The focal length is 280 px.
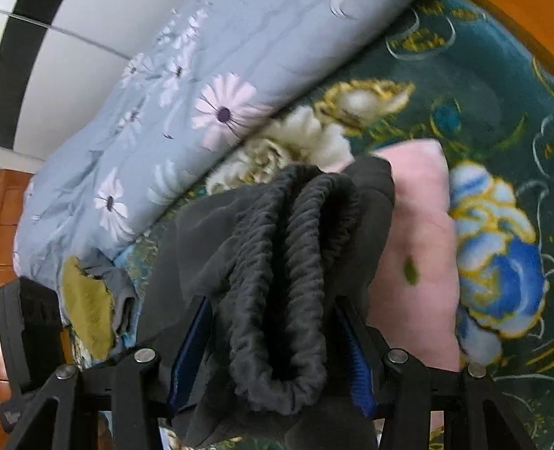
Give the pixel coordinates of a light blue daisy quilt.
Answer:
(243, 42)

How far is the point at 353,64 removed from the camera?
33.1 cm

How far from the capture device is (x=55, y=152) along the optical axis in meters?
1.174

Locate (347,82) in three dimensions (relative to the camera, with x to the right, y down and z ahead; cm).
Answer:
(9.6, -19.1, 33.4)

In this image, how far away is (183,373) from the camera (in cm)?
7.4

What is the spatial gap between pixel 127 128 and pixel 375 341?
33.34 inches

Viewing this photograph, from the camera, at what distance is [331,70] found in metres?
0.338

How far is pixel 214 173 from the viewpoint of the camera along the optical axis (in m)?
0.486

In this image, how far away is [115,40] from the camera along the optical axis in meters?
1.121

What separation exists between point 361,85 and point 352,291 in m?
0.296

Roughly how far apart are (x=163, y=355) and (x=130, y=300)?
2.163ft

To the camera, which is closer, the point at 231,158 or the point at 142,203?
the point at 231,158

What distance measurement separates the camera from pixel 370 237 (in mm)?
132

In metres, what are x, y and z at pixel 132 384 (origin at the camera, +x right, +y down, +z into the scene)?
(-0.039, 0.044, 0.060)

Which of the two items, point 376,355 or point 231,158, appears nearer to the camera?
point 376,355

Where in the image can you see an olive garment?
(88, 308)

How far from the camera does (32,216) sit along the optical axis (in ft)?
3.277

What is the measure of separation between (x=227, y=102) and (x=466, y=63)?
346 mm

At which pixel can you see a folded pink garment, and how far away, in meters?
[418, 252], 0.181 meters

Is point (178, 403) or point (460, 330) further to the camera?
point (460, 330)

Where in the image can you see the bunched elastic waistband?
[289, 271]

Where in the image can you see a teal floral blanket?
(513,125)
